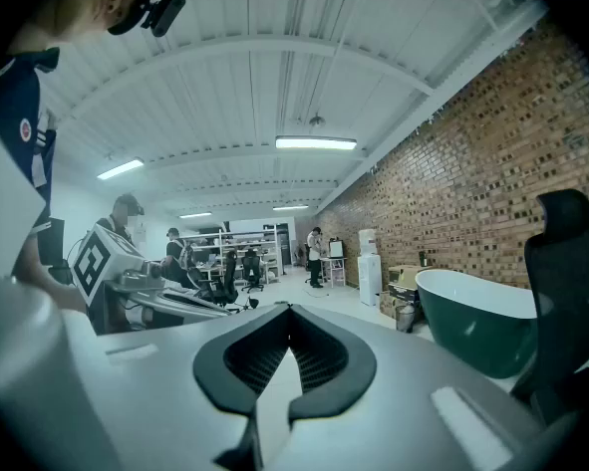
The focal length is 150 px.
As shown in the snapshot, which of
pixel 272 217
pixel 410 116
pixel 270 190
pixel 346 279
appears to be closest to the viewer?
pixel 410 116

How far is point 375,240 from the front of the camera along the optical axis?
2499 mm

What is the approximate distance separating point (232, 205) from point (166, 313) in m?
4.919

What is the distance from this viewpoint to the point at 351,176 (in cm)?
330.2

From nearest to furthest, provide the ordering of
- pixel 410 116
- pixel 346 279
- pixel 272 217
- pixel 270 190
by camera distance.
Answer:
pixel 410 116 → pixel 346 279 → pixel 270 190 → pixel 272 217

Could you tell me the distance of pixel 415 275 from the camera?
142.9 centimetres

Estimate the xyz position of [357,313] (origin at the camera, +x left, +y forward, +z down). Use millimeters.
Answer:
(-958, 2064, 1182)

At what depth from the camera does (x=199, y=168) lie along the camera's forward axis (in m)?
2.787

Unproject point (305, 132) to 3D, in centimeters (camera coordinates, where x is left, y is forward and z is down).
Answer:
(-18.7, 221.4, -169.5)

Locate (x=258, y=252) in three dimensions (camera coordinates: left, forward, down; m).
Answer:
(1.083, 4.469, 0.512)

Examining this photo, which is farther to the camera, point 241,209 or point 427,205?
point 241,209

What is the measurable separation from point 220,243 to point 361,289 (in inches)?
152.53

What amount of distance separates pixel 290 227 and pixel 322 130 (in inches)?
119.06

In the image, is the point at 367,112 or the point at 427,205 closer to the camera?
the point at 427,205

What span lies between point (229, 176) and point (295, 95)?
2.489 meters

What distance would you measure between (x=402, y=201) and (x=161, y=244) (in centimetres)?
605.3

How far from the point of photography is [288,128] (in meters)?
2.099

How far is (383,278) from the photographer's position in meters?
2.452

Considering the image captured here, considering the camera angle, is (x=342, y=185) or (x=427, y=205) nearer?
(x=427, y=205)

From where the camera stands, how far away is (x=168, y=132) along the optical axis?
1.635 meters

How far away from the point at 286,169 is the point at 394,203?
240.3 cm

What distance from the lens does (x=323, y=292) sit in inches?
124.34

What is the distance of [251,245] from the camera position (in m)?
4.476
